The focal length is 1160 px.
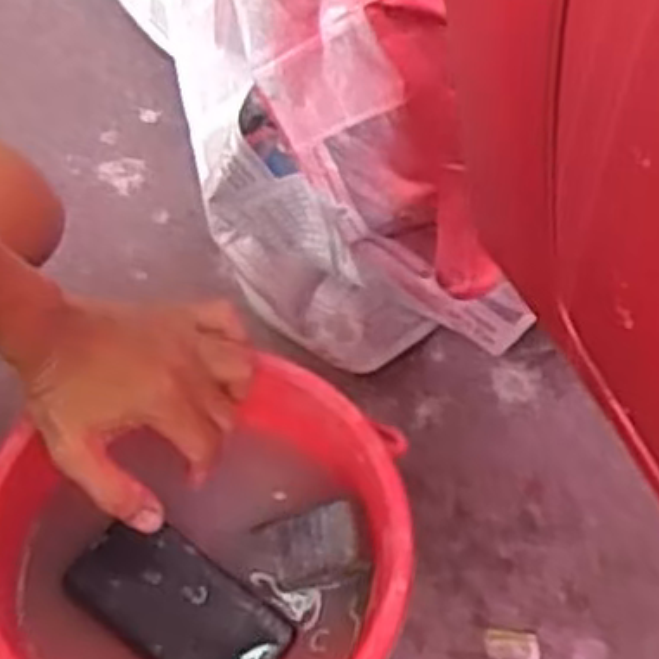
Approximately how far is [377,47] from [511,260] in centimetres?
16.3

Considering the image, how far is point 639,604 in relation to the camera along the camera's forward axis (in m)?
0.903

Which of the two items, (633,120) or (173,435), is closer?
(633,120)

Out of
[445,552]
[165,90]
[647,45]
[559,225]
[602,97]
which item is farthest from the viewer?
[165,90]

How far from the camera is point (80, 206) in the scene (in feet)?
3.474

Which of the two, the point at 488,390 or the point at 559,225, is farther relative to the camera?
the point at 488,390

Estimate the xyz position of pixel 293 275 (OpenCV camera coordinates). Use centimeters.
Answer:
(-3.2, -4.8, 103.0)

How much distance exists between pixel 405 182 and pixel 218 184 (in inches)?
9.19

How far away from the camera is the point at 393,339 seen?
99.4 centimetres

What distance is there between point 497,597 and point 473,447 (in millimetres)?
125

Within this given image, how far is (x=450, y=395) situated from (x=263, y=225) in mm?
220

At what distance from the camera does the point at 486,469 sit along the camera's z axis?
952mm

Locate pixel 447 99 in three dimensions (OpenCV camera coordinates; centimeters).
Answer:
(7.5, -14.7, 73.5)

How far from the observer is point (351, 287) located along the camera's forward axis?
1006mm

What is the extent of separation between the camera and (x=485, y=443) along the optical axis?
96.3cm

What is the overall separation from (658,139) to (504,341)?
0.453 m

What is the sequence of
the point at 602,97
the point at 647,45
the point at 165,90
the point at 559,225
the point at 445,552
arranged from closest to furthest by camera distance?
the point at 647,45
the point at 602,97
the point at 559,225
the point at 445,552
the point at 165,90

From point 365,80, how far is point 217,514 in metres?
0.311

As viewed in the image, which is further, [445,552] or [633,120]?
[445,552]

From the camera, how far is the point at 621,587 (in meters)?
0.910

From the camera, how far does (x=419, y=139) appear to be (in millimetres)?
785

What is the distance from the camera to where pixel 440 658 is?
0.870 meters

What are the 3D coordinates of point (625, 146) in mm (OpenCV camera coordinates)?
(137, -85, 535)
